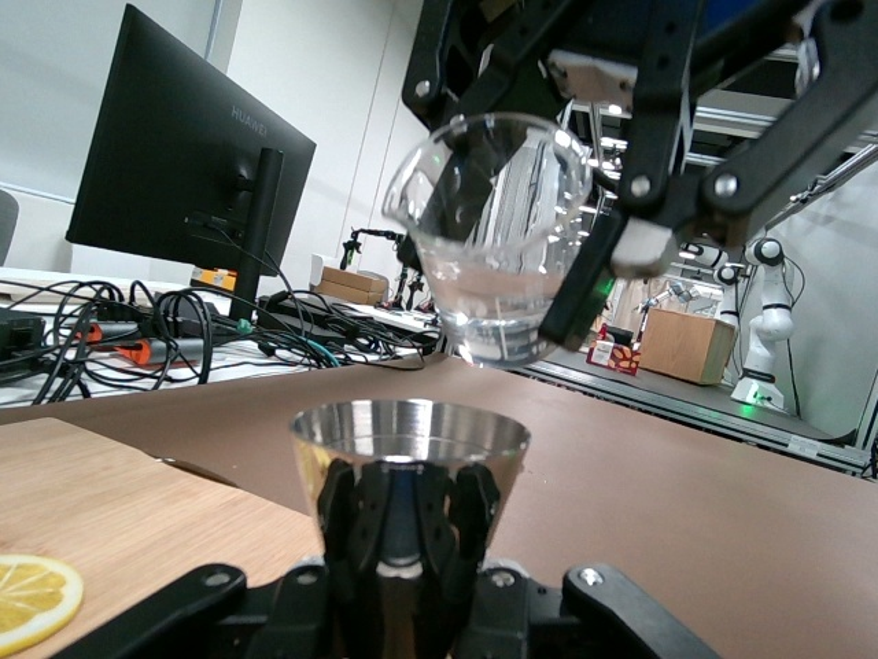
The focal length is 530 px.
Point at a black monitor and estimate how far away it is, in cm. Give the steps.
Position in the image: (196, 170)
Edges: (146, 256), (228, 80)
Size in the image = sqrt((228 - 146)**2 + (256 - 80)**2) = 194 px
Actual size ~ 31.9 cm
Distance = focal length * actual size / size in the image = 530 * 31.9 / 194 = 87.1 cm
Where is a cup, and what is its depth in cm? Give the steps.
Position in the image: (489, 195)
Edges: (449, 339), (516, 114)
Size in the image = sqrt((516 - 449)**2 + (339 - 114)**2) = 235 px
Actual size ~ 7.7 cm
Distance = focal length * actual size / size in the image = 530 * 7.7 / 235 = 17.4 cm
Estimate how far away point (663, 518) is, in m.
0.537
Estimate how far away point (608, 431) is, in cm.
90.6
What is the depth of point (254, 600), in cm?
10.8
